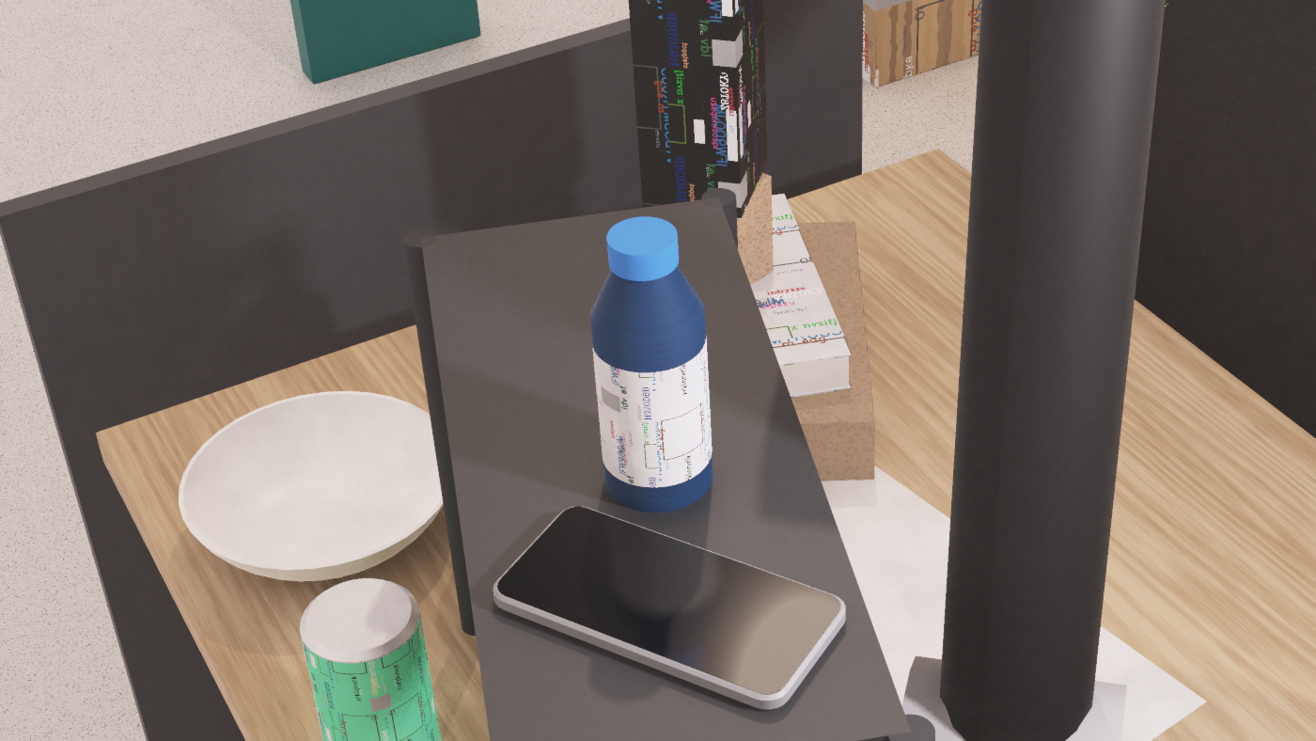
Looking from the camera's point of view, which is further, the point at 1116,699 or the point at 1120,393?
the point at 1116,699

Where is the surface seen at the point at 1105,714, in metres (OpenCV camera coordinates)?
(0.210, 0.161, 0.984)

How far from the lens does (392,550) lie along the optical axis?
4.327 feet

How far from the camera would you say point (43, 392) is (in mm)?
2760

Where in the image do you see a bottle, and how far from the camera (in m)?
(651, 372), 0.899 m

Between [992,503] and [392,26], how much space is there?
2624 mm

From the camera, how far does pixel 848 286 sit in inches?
59.10

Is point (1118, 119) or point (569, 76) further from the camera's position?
point (569, 76)

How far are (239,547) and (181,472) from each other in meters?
0.112

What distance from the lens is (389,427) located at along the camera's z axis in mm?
1434

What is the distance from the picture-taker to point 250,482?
141.7 centimetres

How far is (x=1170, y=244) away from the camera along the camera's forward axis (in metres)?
1.599

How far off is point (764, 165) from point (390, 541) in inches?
14.08

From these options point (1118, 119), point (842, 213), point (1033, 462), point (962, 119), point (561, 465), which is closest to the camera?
point (1118, 119)

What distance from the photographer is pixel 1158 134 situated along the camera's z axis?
5.144ft

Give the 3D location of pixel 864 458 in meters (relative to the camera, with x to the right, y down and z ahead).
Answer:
(0.137, 0.059, 1.395)

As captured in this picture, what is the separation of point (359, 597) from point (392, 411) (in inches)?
11.36

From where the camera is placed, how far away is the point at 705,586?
89.4 cm
